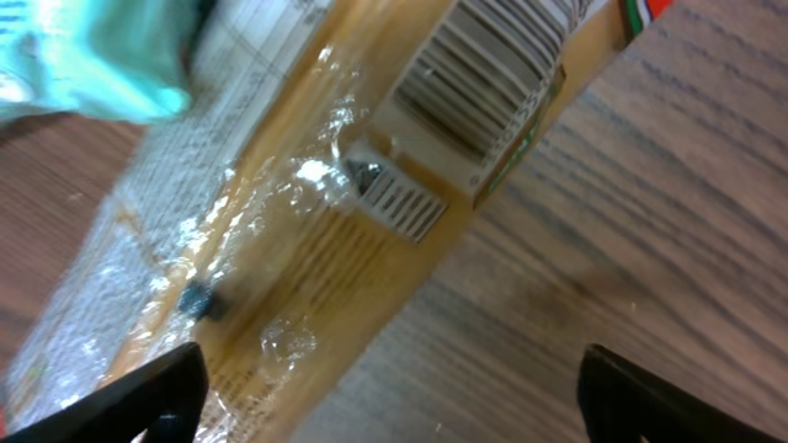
**Question:** Which way should I jog the tool to line it up with the teal packet, left or right?
[a] left
[b] right
**Answer:** [a] left

**Question:** Which way should I jog the tool to line it up with the barcode @ 477,79, left or right?
[a] left
[b] right
**Answer:** [b] right

**Question:** In the direction the gripper is pointing, how far off is the teal packet?
**Answer:** 0.8 cm

**Question:** depth of the barcode @ 477,79
[a] 4.0 cm
[b] 6.8 cm
[c] 19.8 cm
[d] 11.6 cm
**Answer:** [b] 6.8 cm

**Question:** Along the gripper frame's vertical axis, how far is the barcode @ 477,79 from where the gripper points?
[a] up by 6.5 cm
[b] down by 6.5 cm
**Answer:** [a] up by 6.5 cm

